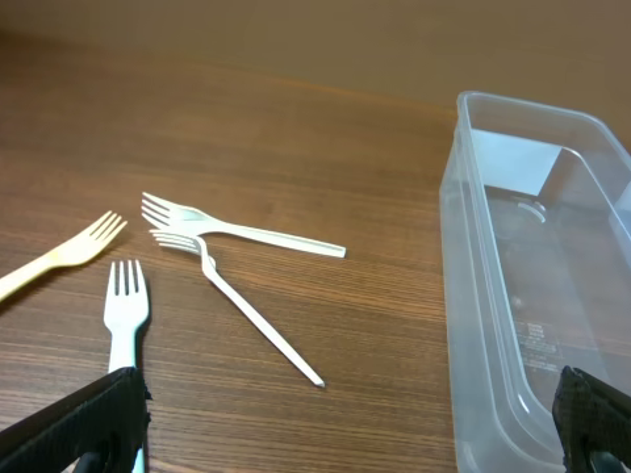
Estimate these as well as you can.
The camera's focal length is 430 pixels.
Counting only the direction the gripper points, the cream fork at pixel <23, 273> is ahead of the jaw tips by 165 mm.
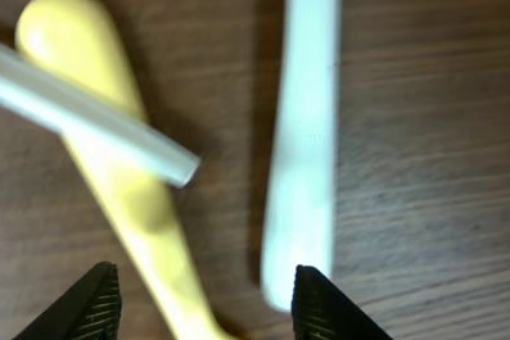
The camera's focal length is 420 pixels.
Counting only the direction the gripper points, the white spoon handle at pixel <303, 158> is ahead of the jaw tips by 33 mm.
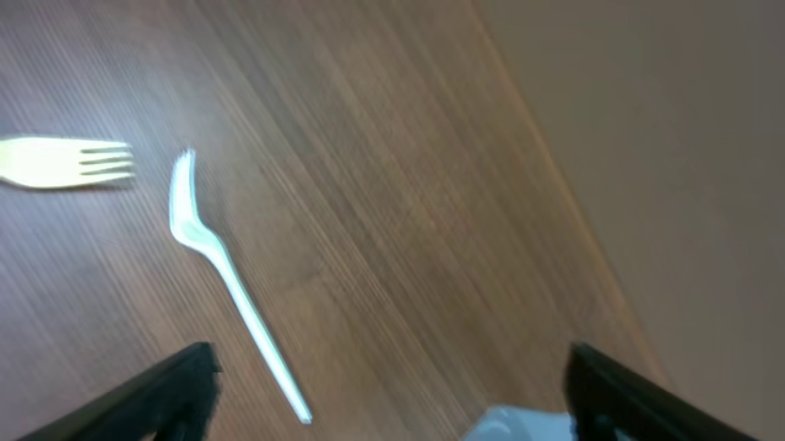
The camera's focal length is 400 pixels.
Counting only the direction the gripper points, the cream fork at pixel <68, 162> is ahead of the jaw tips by 124 mm.
